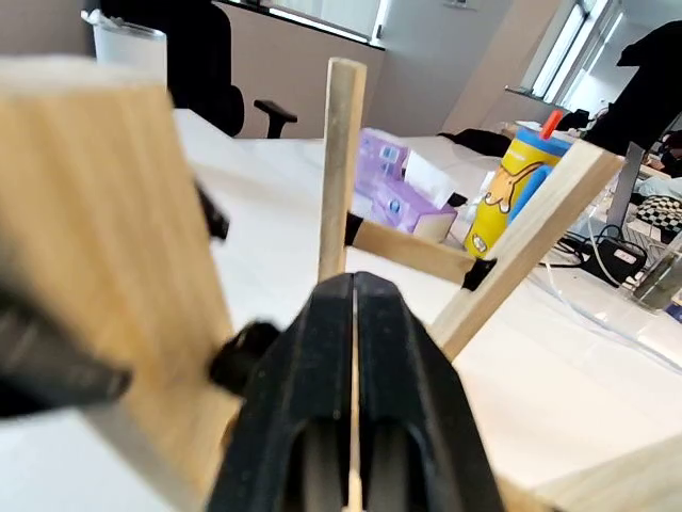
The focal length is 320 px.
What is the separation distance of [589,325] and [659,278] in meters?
0.20

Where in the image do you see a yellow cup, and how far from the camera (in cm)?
(506, 196), 47.5 cm

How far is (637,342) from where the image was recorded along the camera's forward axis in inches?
18.93

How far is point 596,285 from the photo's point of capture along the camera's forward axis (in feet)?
2.01

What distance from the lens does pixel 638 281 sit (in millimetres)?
598

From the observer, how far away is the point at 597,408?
34.9 cm

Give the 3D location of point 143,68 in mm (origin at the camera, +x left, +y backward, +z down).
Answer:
(273, -431, -270)

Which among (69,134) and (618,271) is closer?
(69,134)

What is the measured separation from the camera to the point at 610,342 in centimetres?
46.2

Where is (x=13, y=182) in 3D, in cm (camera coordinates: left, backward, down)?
(6.5, -6.2, -1.7)

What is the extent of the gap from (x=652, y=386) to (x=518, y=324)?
175mm

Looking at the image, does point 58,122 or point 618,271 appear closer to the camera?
point 58,122

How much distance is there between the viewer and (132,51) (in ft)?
1.36

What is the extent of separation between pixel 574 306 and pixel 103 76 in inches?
24.54

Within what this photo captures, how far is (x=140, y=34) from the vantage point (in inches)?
16.25

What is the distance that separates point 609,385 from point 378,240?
364 millimetres

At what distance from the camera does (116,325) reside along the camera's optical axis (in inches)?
3.35

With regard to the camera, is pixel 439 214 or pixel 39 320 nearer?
pixel 39 320
